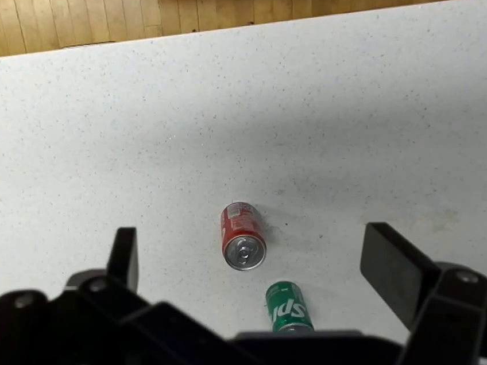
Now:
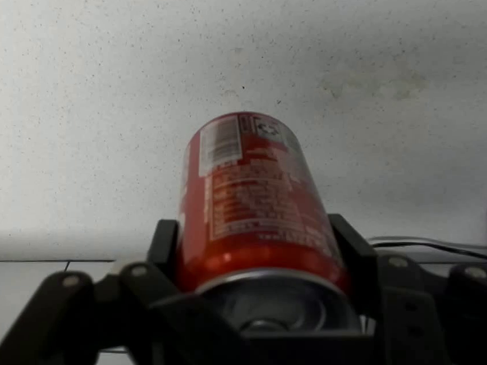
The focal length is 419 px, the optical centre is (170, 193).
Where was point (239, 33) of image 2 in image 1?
[282, 177]
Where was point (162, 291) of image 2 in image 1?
on the gripper
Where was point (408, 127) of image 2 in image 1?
[446, 257]
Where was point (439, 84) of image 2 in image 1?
[471, 218]
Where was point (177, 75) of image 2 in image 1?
[223, 214]
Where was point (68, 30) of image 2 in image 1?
[120, 177]
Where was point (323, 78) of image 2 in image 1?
[361, 214]
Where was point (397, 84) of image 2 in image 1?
[431, 219]
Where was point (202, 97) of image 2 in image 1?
hidden
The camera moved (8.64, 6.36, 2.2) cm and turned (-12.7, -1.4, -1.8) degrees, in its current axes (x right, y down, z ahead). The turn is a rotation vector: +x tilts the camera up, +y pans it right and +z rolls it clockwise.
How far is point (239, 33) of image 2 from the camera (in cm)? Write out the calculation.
Same point in image 1: (282, 177)
Lens distortion: small
With the camera's turn undone = (282, 177) rotated by (12.7, 1.4, 1.8) degrees = (299, 85)
Disparity in x = 299 − 239 = 60 px
Pixels from centre = 299 − 170 = 129 px
Depth = (focal length × move right − pixels from centre × move ahead) / disparity = (419 × 8.64 − 129 × 2.2) / 60 = (3620.16 − 283.8) / 60 = 3336.36 / 60 = 55.6 cm
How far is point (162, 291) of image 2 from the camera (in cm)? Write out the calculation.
Same point in image 1: it moves with the camera, so can't triangulate
Depth by eye ≈ 11.1 cm
